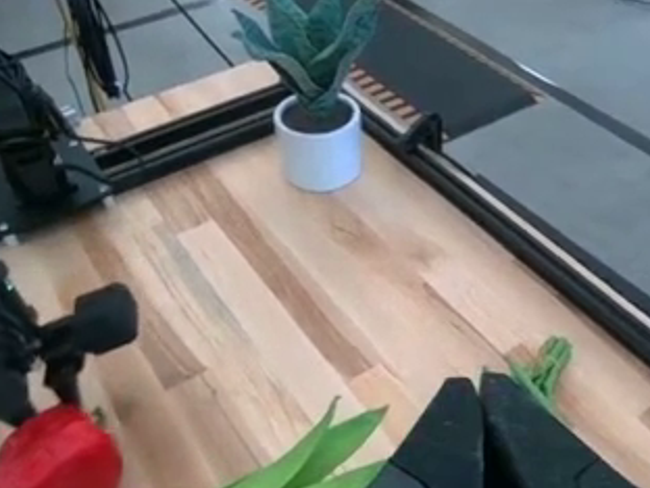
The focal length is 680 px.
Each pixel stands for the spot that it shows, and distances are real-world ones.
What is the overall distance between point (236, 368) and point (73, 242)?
266 millimetres

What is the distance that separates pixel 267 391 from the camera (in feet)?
1.944

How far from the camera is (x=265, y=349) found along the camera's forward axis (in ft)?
2.056

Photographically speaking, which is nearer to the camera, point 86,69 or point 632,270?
point 86,69

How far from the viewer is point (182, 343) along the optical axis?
64.2 centimetres

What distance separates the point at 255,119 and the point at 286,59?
0.210 m

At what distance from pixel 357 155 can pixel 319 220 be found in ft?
0.321

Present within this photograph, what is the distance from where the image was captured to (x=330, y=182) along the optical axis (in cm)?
78.6

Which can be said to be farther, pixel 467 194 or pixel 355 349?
pixel 467 194

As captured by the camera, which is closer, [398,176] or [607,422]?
[607,422]

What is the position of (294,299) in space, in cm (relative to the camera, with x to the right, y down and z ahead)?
(-2.8, 5.5, 67.0)

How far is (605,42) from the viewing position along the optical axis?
9.472 feet

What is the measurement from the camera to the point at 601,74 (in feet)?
8.868

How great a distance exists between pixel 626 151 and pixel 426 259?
1908mm

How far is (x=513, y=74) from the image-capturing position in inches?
108.37

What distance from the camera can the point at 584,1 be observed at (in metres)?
3.201

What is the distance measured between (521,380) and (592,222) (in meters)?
1.653

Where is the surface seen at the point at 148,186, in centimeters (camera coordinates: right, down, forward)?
(-20.4, -6.6, 82.3)

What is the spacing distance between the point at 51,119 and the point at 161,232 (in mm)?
157

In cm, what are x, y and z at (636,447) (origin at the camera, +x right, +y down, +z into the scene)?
(25.6, 16.6, 51.4)

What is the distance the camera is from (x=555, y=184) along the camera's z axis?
2200mm

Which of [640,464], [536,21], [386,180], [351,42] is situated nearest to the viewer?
[640,464]

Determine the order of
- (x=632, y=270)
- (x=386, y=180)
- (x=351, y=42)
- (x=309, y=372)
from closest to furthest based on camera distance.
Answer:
(x=309, y=372) < (x=351, y=42) < (x=386, y=180) < (x=632, y=270)
